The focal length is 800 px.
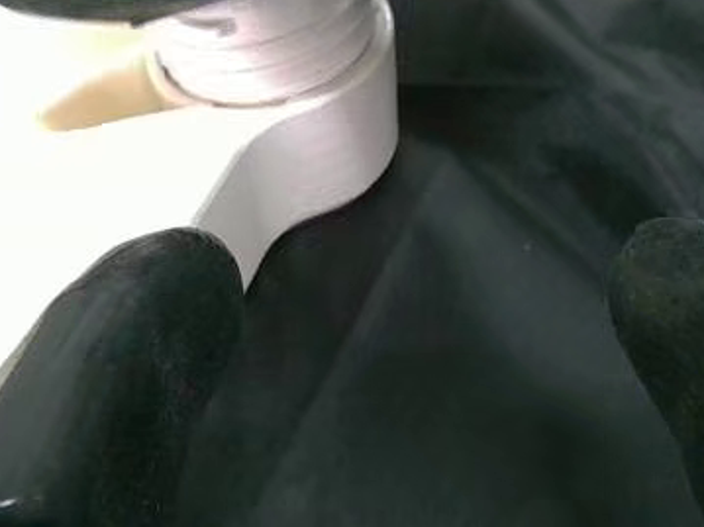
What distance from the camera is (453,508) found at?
12.9cm

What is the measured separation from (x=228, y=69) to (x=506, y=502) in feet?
0.304

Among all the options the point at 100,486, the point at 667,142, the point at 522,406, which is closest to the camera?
the point at 100,486

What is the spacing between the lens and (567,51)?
0.631 feet

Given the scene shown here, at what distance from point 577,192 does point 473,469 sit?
0.066 m

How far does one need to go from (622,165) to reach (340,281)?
67 mm

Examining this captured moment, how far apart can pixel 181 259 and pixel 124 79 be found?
4.07 inches

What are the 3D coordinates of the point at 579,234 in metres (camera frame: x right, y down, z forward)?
(0.047, -0.006, 0.161)

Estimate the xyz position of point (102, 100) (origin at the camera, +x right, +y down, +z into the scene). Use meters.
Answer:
(-0.057, -0.037, 0.178)

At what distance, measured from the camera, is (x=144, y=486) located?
0.070m

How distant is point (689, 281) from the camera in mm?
82

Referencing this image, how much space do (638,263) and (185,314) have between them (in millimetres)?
53

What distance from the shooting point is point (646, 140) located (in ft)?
0.578

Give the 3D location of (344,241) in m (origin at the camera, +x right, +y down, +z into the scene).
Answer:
(-0.002, -0.005, 0.166)

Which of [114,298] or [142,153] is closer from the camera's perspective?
[114,298]

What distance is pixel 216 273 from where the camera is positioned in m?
0.096

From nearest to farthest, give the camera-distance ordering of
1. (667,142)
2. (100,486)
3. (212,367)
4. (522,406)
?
(100,486)
(212,367)
(522,406)
(667,142)

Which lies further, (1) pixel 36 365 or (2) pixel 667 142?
(2) pixel 667 142

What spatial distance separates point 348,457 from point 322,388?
1.4cm

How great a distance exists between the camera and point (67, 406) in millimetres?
63

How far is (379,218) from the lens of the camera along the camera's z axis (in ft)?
0.552

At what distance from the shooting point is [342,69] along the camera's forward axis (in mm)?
156

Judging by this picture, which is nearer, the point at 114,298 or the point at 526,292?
the point at 114,298
